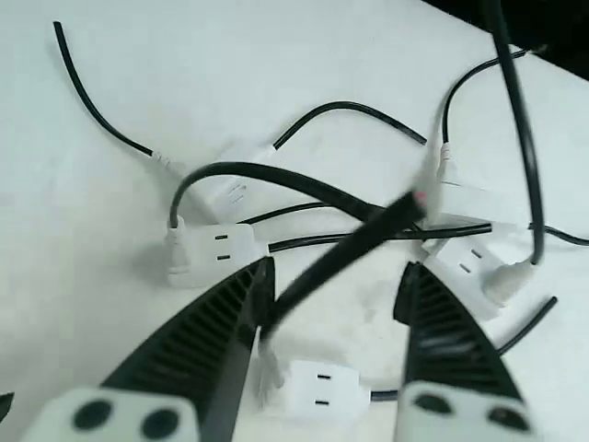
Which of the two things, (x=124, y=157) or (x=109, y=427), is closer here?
(x=109, y=427)

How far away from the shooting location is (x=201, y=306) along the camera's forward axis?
0.110 metres

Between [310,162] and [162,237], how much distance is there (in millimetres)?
101

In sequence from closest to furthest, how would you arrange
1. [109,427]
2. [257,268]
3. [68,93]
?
[109,427] < [257,268] < [68,93]

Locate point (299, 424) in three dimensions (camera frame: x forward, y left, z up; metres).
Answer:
(0.208, 0.002, -0.101)

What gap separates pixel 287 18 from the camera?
30.7 centimetres

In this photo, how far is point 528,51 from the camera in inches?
12.17

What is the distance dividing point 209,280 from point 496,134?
0.691ft

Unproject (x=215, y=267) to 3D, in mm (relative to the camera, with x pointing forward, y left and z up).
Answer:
(214, 46, -24)

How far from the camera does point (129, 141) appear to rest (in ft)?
0.835

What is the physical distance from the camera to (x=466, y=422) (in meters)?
0.072

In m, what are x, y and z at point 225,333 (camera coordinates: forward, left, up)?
(0.100, 0.019, -0.027)

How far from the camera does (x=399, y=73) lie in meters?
0.296

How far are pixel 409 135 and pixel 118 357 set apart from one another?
21.7 cm

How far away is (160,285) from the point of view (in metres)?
0.228

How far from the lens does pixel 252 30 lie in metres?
0.301

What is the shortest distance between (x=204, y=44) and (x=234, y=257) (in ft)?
0.543

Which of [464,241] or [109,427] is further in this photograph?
[464,241]

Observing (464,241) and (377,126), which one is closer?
(464,241)

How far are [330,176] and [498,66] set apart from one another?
0.512 ft

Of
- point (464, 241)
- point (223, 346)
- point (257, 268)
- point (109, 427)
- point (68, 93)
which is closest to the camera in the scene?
point (109, 427)

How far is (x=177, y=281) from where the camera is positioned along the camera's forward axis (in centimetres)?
20.9

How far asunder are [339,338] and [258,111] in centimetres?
15.3
